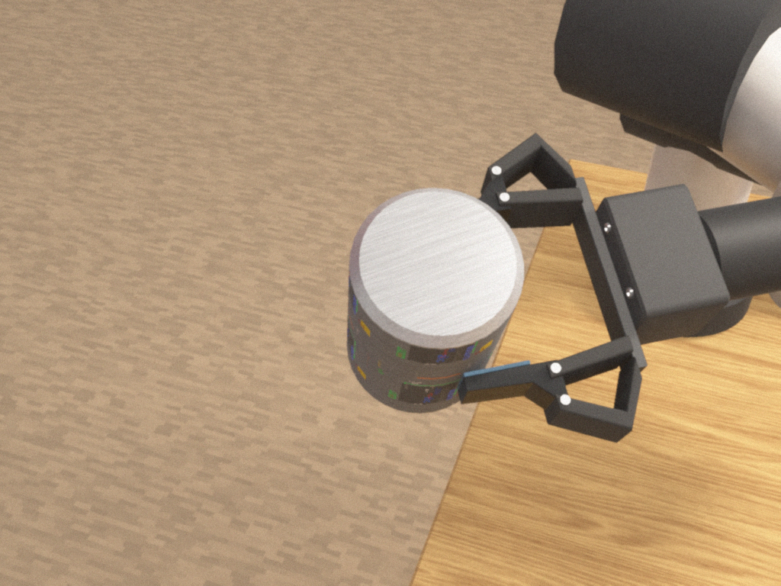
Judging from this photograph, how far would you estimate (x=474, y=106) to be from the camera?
2.696m

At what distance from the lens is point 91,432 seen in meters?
1.728

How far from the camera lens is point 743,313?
694 millimetres

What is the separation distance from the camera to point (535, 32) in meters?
3.086

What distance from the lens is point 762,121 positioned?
0.464 metres

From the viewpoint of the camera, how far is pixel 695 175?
62.4 centimetres

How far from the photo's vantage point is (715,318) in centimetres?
67.4

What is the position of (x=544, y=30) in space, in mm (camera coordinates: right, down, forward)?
(531, -901, 3096)

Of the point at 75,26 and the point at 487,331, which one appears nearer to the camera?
the point at 487,331

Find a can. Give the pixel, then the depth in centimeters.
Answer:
(429,296), 36.9 centimeters

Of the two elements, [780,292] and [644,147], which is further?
[644,147]

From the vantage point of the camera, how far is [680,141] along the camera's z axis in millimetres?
609

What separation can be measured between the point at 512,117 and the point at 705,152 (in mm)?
2094

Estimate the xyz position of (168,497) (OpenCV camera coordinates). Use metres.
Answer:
(-0.397, 0.367, 1.615)

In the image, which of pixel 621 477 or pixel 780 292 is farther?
pixel 780 292

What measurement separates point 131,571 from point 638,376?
129.7cm

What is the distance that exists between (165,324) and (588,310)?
4.611 ft
